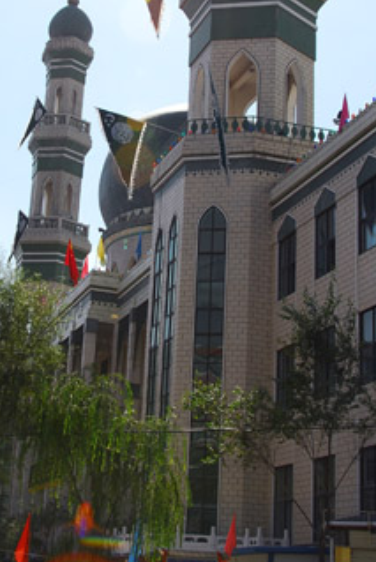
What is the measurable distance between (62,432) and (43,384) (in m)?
1.32

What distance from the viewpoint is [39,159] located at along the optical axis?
67.5m

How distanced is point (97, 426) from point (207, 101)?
18275 millimetres

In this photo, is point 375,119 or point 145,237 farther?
point 145,237

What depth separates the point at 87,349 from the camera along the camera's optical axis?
53.5 metres

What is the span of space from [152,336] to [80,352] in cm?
1819

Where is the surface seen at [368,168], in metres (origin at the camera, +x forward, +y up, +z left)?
(29.86, 3.09, -4.95)

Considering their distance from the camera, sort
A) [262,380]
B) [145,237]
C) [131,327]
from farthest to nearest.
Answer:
[145,237]
[131,327]
[262,380]

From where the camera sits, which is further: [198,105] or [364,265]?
[198,105]

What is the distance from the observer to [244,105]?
44229 mm

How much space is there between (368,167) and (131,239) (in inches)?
1272

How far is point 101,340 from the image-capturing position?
55824mm

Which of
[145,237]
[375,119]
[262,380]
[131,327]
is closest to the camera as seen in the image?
[375,119]

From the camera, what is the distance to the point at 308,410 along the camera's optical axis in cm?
2231

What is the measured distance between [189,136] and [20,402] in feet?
51.3

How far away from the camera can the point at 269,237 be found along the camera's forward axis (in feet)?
119

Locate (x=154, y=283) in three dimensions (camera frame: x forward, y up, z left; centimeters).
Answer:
(4034, -9, 125)

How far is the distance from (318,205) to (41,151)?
3744 centimetres

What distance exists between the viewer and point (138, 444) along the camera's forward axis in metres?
25.0

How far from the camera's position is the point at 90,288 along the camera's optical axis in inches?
2115

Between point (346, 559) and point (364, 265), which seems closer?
point (346, 559)

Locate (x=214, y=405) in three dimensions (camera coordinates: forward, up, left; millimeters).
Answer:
(24882, -2804, -590)

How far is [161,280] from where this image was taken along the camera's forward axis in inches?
1555
